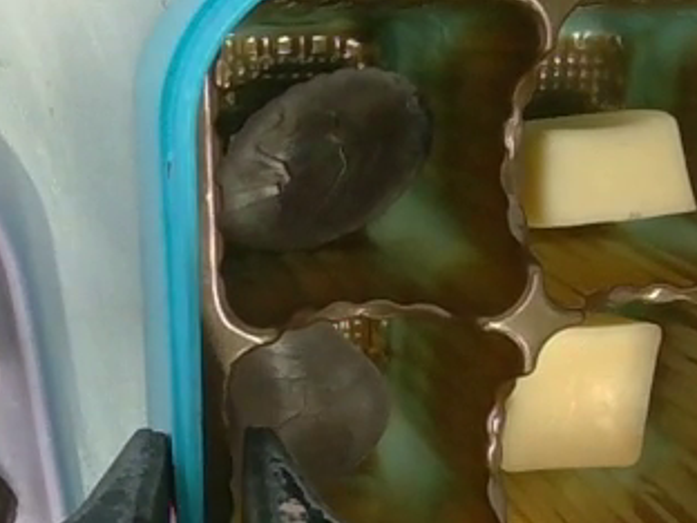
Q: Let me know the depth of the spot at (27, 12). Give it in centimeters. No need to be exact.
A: 15 cm
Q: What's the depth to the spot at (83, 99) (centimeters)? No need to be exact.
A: 16 cm
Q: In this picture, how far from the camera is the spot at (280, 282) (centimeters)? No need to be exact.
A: 14 cm
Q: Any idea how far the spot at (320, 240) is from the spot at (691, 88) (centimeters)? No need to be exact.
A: 6 cm
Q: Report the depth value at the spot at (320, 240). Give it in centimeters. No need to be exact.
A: 14 cm
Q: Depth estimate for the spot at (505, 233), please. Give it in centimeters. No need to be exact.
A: 14 cm
